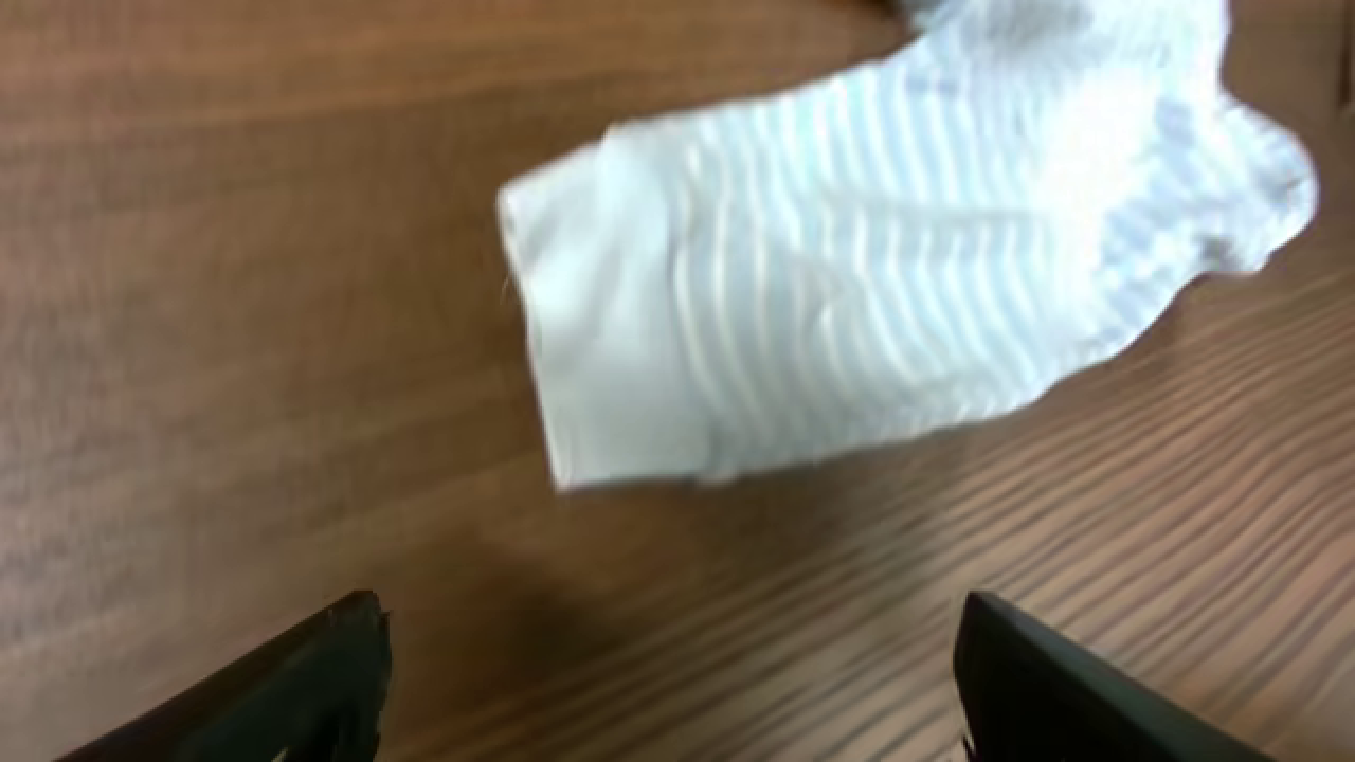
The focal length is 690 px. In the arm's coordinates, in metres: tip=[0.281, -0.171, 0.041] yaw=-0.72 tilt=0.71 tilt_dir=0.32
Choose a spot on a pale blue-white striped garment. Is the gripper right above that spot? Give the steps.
Pale blue-white striped garment: at (830, 261)
Where the gripper would land: (566, 574)
Gap right in the picture ≈ 0.070 m
Gap up in the picture ≈ 0.078 m
Picture right, in the arm's axes = (cos(yaw), sin(yaw)) = (cos(-0.72), sin(-0.72)) = (0.752, -0.659)
Picture up, in the arm's axes = (-sin(yaw), cos(yaw)) = (0.659, 0.752)
Move = gap right × picture right + gap up × picture up = 0.070 × (0.752, -0.659) + 0.078 × (0.659, 0.752) = (0.104, 0.013) m
New position = tip + move = (0.281, -0.171) + (0.104, 0.013) = (0.385, -0.158) m
Distance to move = √(0.104² + 0.013²) = 0.105 m
Lined up (within 0.02 m)? 0.105 ≥ 0.02, so no
